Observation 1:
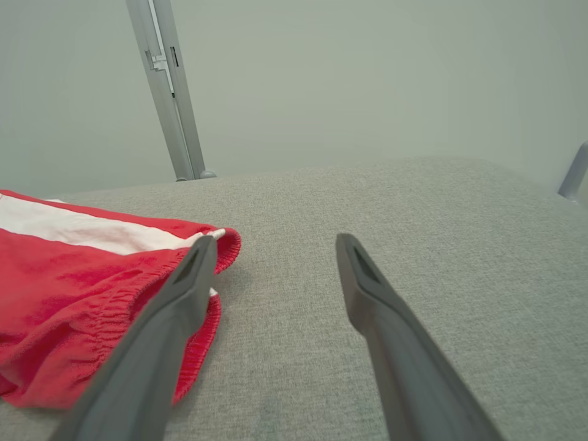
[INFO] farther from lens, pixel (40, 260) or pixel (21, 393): Pixel (40, 260).
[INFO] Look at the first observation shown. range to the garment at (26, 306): 14.2 cm.
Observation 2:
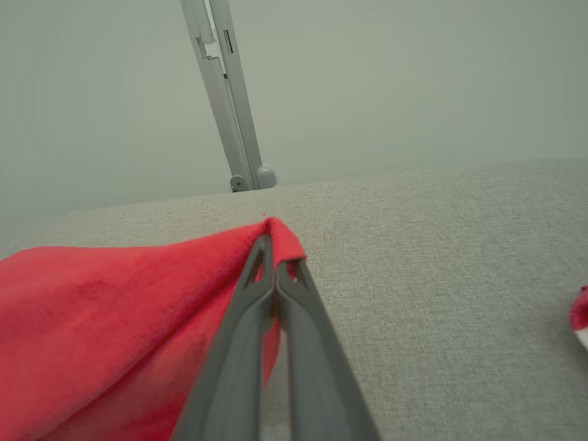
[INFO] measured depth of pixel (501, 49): 50.0 cm.
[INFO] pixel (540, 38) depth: 48.9 cm.
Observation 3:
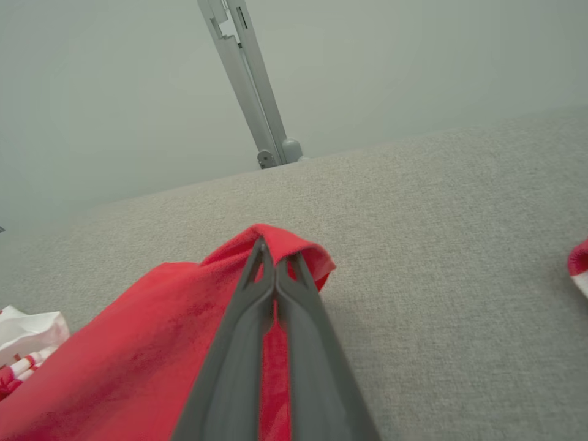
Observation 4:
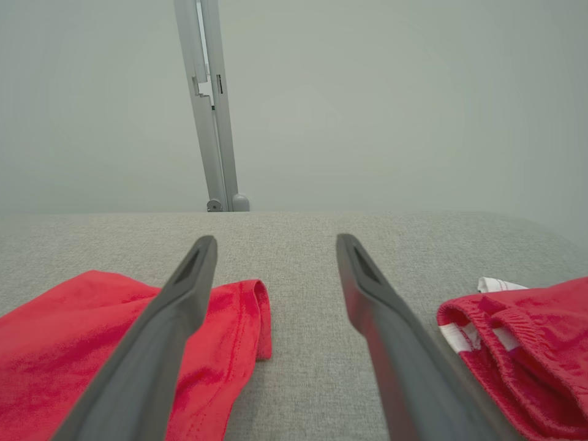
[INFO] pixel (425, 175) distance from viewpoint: 66.9 cm.
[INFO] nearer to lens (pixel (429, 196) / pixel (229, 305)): Pixel (229, 305).
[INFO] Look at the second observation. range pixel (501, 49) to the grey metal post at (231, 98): 45.0 cm.
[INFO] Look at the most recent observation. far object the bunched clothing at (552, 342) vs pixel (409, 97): Pixel (409, 97).
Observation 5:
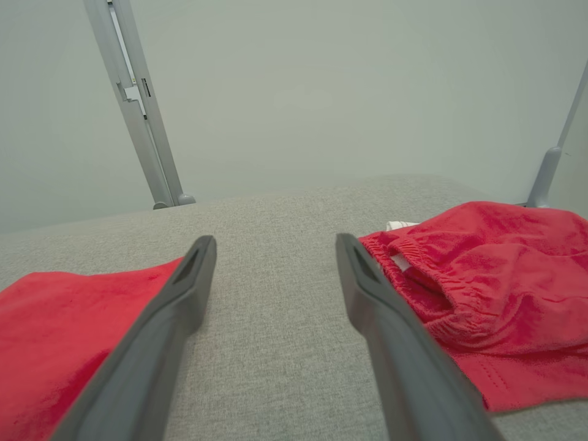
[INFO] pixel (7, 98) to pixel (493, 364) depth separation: 33.8 cm.
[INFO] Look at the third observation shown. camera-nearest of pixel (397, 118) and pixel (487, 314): Pixel (487, 314).
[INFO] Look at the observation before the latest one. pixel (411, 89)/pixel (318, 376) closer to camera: Pixel (318, 376).
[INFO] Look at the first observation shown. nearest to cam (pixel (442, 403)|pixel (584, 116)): Pixel (442, 403).
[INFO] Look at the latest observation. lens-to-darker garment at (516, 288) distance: 18.4 cm.
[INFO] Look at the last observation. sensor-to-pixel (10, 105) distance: 52.3 cm.
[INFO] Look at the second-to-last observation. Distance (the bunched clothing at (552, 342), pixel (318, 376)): 14.0 cm.
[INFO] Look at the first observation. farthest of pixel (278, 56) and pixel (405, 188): Pixel (278, 56).
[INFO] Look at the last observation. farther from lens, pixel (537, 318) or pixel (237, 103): Pixel (237, 103).
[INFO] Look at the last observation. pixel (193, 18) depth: 53.0 cm.
